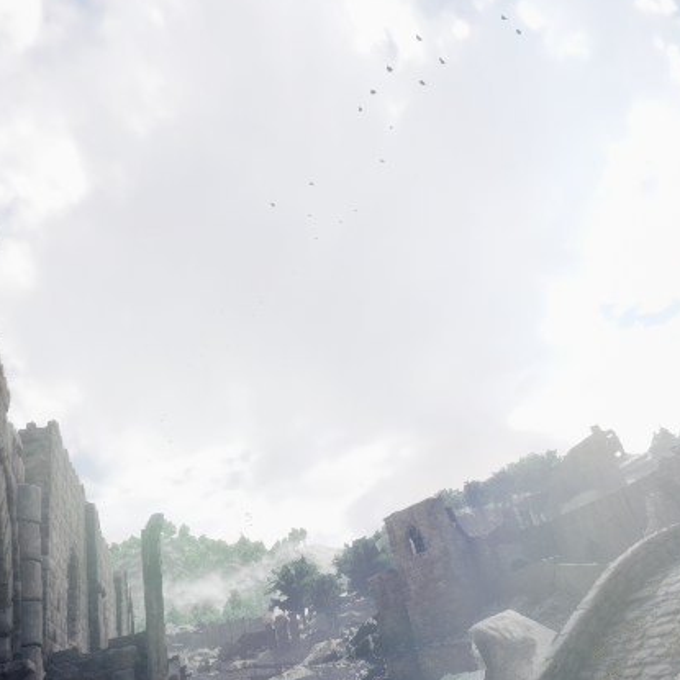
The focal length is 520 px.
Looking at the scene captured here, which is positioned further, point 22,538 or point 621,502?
point 621,502

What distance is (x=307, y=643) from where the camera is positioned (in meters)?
60.1

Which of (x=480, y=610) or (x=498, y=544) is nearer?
(x=480, y=610)

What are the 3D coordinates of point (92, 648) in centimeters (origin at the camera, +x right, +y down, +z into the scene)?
(-910, 1159, 1917)

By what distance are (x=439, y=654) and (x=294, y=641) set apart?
36074 millimetres

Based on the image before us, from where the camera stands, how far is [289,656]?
64.7 meters

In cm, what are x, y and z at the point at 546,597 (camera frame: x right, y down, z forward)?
(1539, 1920, 3568)

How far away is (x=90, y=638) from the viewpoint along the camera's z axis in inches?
761

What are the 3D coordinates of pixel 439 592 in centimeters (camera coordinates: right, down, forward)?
(881, 2210, 4263)

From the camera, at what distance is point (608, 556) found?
41610 millimetres

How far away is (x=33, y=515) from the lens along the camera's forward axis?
29.0 feet

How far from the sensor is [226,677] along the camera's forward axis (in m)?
67.9

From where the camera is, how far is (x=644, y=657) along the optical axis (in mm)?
8346

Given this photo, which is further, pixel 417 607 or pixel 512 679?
pixel 417 607

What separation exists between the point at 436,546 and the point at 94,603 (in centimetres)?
3126

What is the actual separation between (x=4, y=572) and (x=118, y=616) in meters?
25.4

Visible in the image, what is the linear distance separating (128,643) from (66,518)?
6.70 meters

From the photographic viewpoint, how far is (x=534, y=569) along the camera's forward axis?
37.4m

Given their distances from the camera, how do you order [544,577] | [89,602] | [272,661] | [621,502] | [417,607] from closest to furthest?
[89,602]
[544,577]
[621,502]
[417,607]
[272,661]

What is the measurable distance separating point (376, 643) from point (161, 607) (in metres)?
47.2

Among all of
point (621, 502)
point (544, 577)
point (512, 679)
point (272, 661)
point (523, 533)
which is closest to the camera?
point (512, 679)

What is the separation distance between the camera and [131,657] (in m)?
11.6

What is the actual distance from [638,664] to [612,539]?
3955 cm
